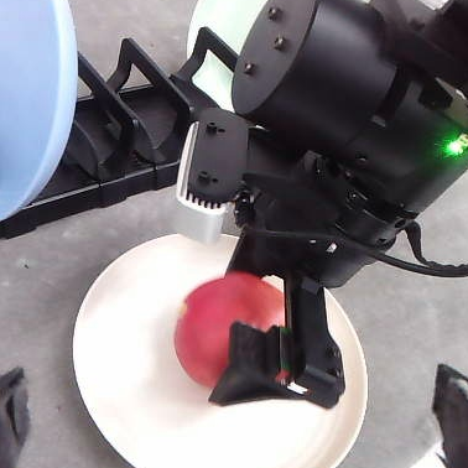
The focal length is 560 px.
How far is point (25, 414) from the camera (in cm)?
11.9
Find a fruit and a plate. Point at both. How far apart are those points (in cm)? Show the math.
Fruit: at (237, 297), depth ≈ 34.4 cm
Plate: at (261, 452), depth ≈ 36.3 cm
Gap in the image plane ≈ 10.3 cm
Depth gap = 36.3 - 34.4 = 1.9 cm
Total distance = √(gap in the image plane² + depth gap²) = √(10.3² + 1.9²) = 10.5 cm
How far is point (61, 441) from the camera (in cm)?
33.9
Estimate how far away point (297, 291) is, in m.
0.312
